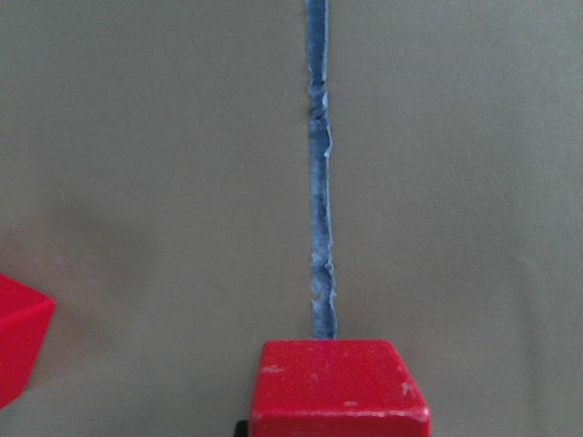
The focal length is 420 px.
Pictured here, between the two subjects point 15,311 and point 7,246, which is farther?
point 7,246

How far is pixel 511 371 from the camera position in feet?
0.551

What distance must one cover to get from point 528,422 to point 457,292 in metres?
0.060

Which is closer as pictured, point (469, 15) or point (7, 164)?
point (469, 15)

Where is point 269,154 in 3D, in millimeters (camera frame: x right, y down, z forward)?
(-10, -26, 171)

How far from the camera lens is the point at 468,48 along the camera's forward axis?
162 mm

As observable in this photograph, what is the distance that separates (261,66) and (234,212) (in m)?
0.060

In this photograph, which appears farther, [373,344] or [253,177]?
[253,177]

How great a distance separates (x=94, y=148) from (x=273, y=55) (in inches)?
3.34

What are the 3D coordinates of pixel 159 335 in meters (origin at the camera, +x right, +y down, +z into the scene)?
(-0.057, 0.051, 0.180)

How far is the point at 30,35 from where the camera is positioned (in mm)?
178

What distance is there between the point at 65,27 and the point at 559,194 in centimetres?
21.1

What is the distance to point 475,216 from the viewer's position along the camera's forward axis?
0.166 m

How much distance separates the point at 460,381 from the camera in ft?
0.557

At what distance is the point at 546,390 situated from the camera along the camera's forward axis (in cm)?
16.7

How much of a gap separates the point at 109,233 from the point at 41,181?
0.037m

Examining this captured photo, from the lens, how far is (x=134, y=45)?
174mm

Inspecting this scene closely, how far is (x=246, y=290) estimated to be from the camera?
175 mm

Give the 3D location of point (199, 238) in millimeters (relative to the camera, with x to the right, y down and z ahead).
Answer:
(-39, 9, 176)

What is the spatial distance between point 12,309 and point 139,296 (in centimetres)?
4.7

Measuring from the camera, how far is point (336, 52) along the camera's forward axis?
16.7 cm
